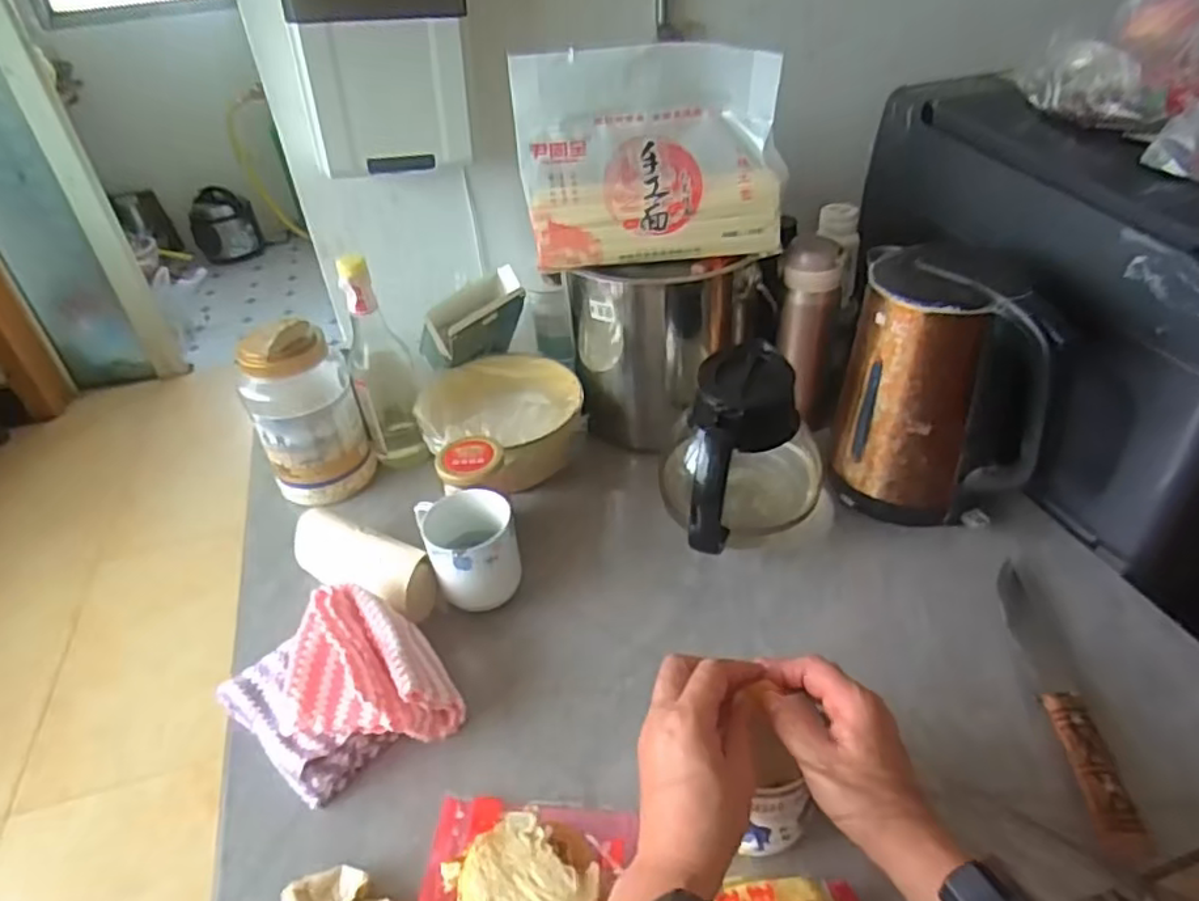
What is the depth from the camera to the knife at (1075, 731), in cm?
57.0
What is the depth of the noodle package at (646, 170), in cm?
68.1
